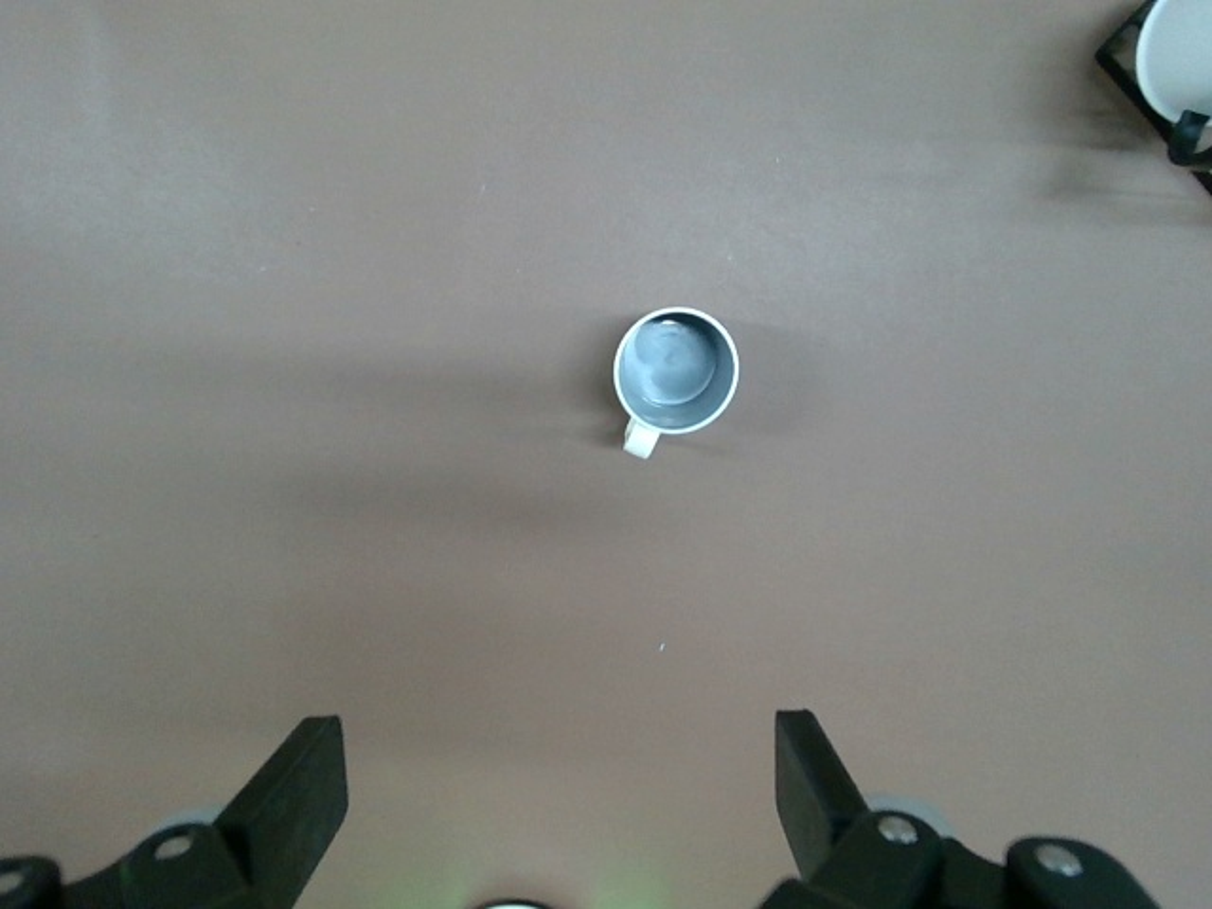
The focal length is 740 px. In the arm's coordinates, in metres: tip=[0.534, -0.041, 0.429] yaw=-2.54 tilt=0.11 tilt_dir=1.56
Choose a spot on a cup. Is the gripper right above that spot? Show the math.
Cup: pixel (675, 360)
Spot straight below the gripper: (625, 421)
Error right in the picture ≈ 0.039 m
Error up in the picture ≈ 0.050 m
Picture right, in the arm's axes = (cos(yaw), sin(yaw)) = (cos(-2.54), sin(-2.54)) = (-0.824, -0.566)
Picture up, in the arm's axes = (-sin(yaw), cos(yaw)) = (0.566, -0.824)
Move = error right * picture right + error up * picture up = 0.039 * (-0.824, -0.566) + 0.050 * (0.566, -0.824) = (-0.004, -0.063) m
New position = tip + move = (0.534, -0.041) + (-0.004, -0.063) = (0.530, -0.104) m
Length of the move = sqrt((-0.004)^2 + (-0.063)^2) = 0.063 m
Lined up (within 0.02 m)? 0.063 >= 0.02, so no
